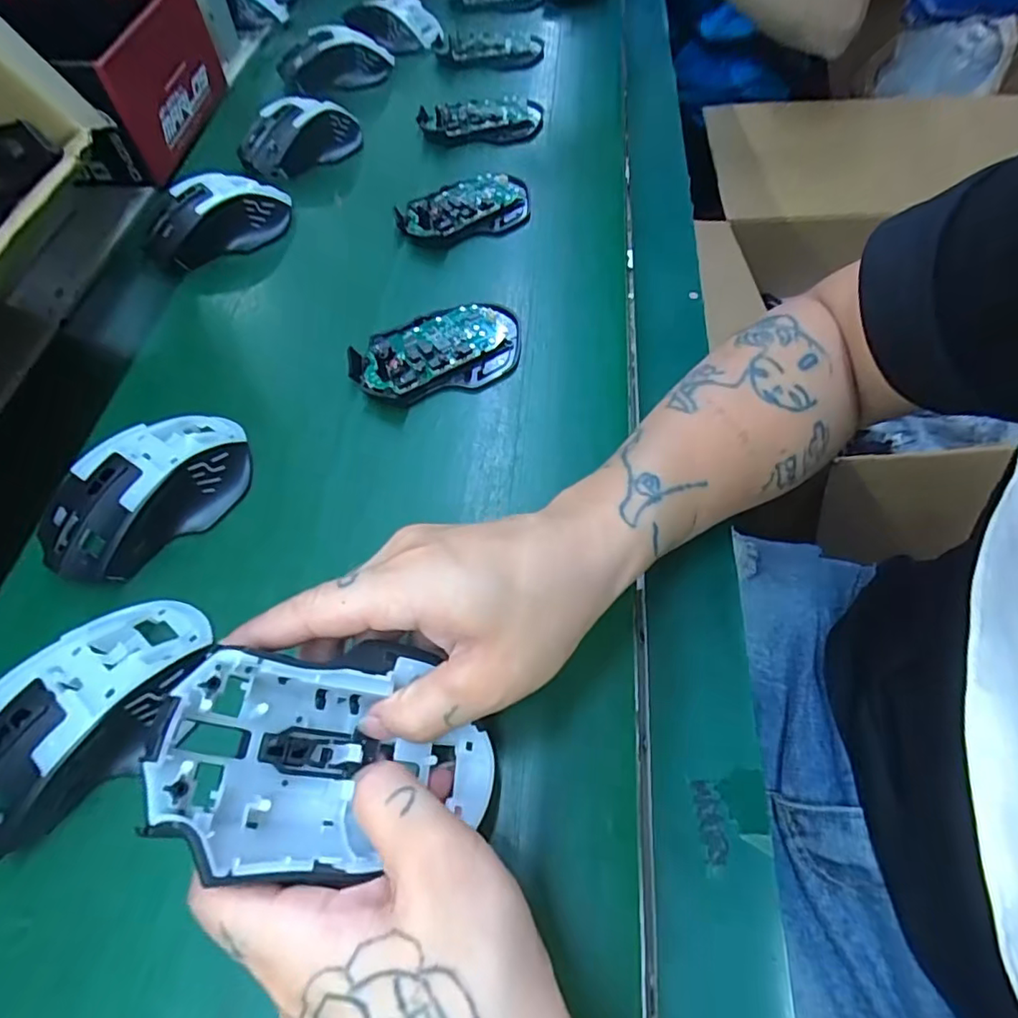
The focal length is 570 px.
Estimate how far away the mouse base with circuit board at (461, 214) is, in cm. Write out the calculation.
Opposite edges: (397, 228), (528, 195)
Actual size ≈ 10.9 cm
Size in the image = √((528 - 397)² + (228 - 195)²) = 135 px
Distance from the camera = focal length × actual size / size in the image = 570 × 10.9 / 135 = 46.0 cm
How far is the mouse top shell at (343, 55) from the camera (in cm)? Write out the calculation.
Opposite edges: (278, 71), (393, 56)
Actual size ≈ 11.4 cm
Size in the image = √((393 - 278)² + (71 - 56)²) = 116 px
Distance from the camera = focal length × actual size / size in the image = 570 × 11.4 / 116 = 56.0 cm
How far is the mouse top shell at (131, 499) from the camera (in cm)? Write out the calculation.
Opposite edges: (43, 556), (244, 430)
Actual size ≈ 12.8 cm
Size in the image = √((244 - 43)² + (556 - 430)²) = 237 px
Distance from the camera = focal length × actual size / size in the image = 570 × 12.8 / 237 = 30.8 cm
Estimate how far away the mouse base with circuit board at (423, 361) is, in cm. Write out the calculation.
Opposite edges: (349, 378), (519, 333)
Actual size ≈ 11.5 cm
Size in the image = √((519 - 349)² + (378 - 333)²) = 176 px
Distance from the camera = focal length × actual size / size in the image = 570 × 11.5 / 176 = 37.2 cm
